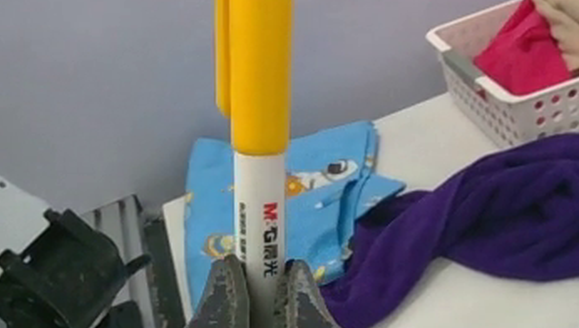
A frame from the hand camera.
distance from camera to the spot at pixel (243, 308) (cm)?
The depth is 11.4 centimeters.
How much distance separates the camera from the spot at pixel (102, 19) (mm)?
Estimated at 744 millimeters.
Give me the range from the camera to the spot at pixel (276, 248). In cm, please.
The camera is 14.0 centimeters from the spot at pixel (276, 248).
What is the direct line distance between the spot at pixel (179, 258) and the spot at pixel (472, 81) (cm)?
Somewhere around 32.0 centimeters.
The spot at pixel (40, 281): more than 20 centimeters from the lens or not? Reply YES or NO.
YES
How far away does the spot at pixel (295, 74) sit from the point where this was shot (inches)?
The depth is 32.4 inches.
